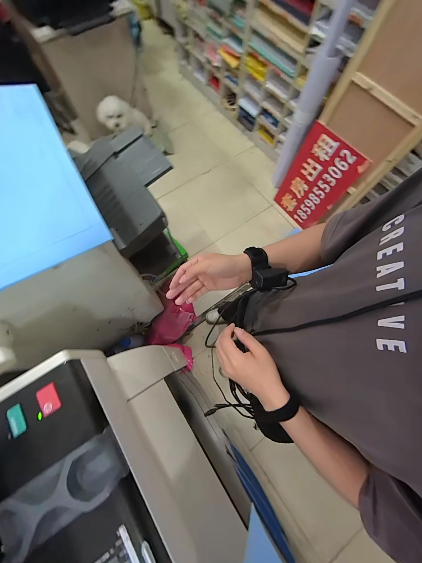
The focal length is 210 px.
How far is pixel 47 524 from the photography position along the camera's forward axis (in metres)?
0.24

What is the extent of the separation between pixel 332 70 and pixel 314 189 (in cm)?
56.3

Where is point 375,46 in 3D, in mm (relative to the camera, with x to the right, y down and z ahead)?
(638, -913, 820)

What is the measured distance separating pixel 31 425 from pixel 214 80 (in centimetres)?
240.2

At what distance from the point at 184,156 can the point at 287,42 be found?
0.97m

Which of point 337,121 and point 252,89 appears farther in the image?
point 252,89

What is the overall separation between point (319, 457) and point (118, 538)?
29.1 cm

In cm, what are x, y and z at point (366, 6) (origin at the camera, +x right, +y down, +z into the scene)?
(65.7, -116.4, 89.4)

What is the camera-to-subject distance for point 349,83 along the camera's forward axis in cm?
96.1

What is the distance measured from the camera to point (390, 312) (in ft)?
0.68

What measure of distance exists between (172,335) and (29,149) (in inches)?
43.41

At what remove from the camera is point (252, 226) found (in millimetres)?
1612

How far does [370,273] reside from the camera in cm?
23.6

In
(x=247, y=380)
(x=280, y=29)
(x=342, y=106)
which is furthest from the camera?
(x=280, y=29)

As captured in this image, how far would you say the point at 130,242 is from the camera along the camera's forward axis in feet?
2.58

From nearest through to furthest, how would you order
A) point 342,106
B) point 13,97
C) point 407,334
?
point 407,334, point 13,97, point 342,106

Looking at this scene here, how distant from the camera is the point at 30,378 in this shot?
0.932 ft

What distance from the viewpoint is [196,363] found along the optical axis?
1.39 m

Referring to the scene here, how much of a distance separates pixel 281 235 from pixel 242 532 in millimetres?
1525

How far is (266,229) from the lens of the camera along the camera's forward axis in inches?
63.53

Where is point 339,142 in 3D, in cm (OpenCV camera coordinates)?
(68.5, -74.0, 112.3)

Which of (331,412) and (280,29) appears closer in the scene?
(331,412)

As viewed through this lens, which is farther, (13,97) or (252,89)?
(252,89)
